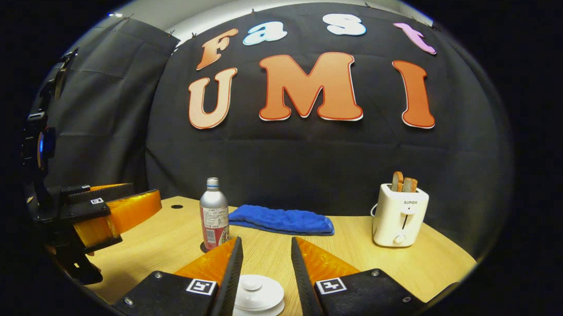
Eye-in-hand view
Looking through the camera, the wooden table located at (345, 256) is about 310 millimetres away.
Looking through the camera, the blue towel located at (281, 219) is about 496 millimetres away.
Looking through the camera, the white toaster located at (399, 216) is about 291 millimetres away.
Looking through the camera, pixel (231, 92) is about 677 millimetres away.
